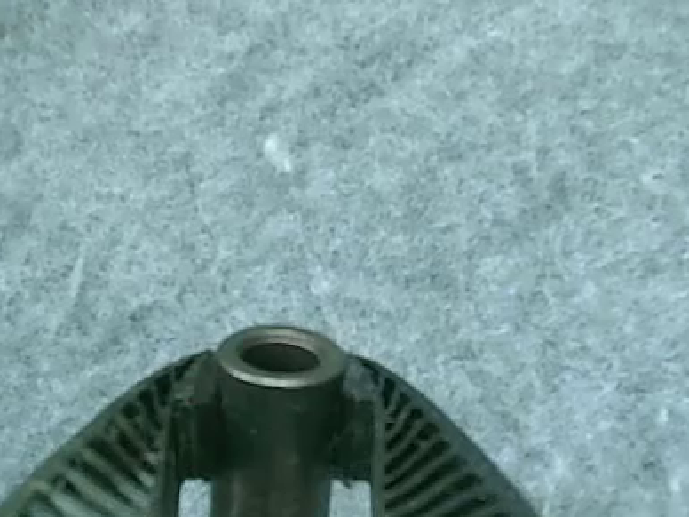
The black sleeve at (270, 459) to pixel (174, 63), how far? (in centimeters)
around 10.5 centimeters
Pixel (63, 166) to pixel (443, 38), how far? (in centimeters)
around 9.1 centimeters
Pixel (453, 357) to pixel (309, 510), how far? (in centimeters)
around 5.9 centimeters
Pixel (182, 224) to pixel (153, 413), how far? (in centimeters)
around 7.6 centimeters
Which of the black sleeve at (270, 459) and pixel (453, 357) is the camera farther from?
pixel (453, 357)
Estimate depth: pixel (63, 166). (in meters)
around 0.184 meters
